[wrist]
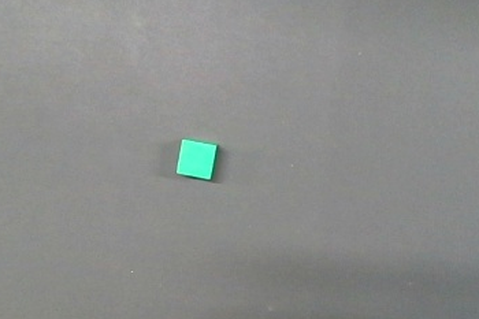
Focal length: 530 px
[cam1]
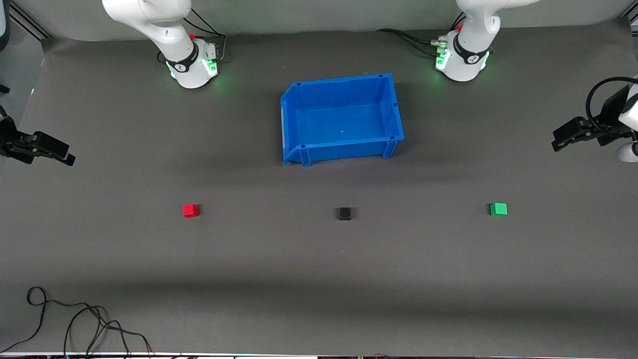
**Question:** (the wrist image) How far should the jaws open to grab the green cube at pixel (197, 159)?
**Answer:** 4.1 cm.

